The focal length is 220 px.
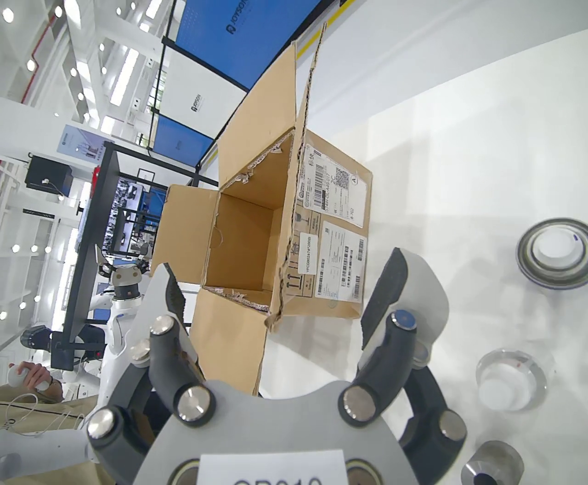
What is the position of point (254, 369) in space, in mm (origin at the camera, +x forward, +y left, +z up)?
(243, 38, -138)

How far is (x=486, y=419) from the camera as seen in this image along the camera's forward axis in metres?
0.20

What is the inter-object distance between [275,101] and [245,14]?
2392 mm

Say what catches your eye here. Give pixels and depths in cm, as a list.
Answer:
- box (238, 244): 54.3 cm

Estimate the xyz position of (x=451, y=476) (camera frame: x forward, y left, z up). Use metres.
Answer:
(0.205, -0.166, -0.239)

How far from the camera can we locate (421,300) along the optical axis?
0.264 ft

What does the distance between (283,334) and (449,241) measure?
0.37 m

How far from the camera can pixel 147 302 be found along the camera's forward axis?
0.09 meters

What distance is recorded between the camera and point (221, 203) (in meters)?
0.52

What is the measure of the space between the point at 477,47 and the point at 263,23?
1.90 meters

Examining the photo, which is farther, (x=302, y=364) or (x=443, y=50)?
(x=443, y=50)

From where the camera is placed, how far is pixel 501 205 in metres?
0.22

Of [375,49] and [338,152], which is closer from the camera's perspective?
[338,152]

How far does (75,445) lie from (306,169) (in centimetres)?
75.1

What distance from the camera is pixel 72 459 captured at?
1.398 ft

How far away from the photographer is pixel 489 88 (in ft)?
0.78

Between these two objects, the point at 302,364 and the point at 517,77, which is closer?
the point at 517,77

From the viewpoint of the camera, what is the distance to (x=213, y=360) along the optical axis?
0.33 m
